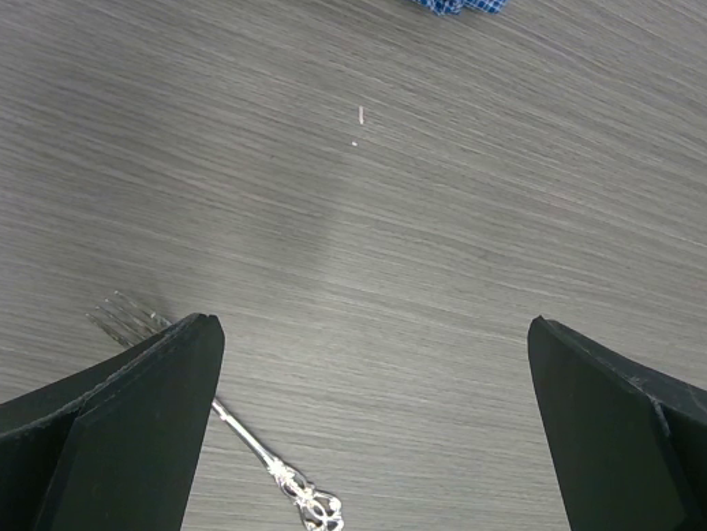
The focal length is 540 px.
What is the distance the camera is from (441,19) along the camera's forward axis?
328mm

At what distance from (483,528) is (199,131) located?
321mm

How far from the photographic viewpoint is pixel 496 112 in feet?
1.13

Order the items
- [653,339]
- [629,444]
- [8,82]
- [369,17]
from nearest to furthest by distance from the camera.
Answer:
1. [629,444]
2. [8,82]
3. [369,17]
4. [653,339]

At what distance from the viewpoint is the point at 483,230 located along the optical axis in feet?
1.15

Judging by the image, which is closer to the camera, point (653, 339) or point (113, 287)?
point (113, 287)

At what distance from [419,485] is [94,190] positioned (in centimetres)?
26.7

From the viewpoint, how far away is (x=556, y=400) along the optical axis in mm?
125

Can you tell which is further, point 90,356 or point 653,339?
point 653,339

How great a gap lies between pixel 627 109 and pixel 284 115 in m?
0.24

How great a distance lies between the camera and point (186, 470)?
126mm

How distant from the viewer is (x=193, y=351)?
12.9cm

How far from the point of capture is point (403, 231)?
13.19 inches

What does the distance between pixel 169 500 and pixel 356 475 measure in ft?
0.81

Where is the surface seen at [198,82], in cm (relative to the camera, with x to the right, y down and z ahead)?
(-8.4, -10.0, 29.7)

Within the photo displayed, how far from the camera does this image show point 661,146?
1.244 feet

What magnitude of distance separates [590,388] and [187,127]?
258mm

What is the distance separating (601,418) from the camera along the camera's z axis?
0.10 m

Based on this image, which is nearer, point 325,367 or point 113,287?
point 113,287

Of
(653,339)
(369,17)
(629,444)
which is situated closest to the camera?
(629,444)

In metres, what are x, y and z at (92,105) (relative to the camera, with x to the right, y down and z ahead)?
(-0.136, -0.083, 0.285)

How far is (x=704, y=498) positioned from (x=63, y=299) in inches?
11.79

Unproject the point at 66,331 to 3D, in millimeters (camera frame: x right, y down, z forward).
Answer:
(-152, 35, 293)
